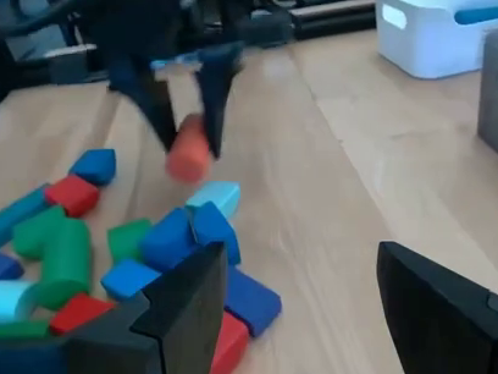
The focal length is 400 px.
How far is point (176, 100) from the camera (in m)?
0.494
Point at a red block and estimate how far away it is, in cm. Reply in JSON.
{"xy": [73, 192], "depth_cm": 32.5}
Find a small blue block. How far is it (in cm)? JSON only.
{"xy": [253, 302], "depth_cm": 22.9}
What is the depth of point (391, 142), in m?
0.365
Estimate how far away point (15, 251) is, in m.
0.285
